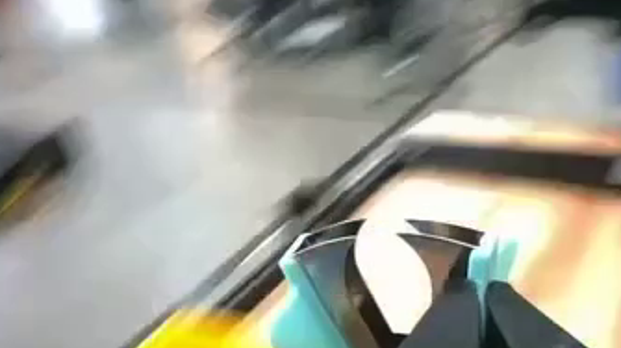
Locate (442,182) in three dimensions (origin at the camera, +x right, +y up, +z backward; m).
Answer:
(0.171, -0.011, -0.765)

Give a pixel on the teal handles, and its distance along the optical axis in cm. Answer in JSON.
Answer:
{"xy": [312, 326], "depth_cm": 13.4}

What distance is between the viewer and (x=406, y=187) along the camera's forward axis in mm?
766

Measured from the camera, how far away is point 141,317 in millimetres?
2053

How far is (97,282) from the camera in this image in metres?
2.294

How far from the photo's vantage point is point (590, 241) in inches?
23.29

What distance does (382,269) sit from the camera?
0.417ft

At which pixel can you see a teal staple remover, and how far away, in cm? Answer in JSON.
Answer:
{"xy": [364, 300], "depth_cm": 12.7}

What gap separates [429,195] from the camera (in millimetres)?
741

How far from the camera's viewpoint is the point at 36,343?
2029 mm

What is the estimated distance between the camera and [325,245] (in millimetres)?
133

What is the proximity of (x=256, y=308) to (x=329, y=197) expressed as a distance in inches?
7.63

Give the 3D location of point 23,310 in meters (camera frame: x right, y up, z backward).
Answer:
(-0.954, -0.467, -2.218)

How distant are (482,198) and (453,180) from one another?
0.064m
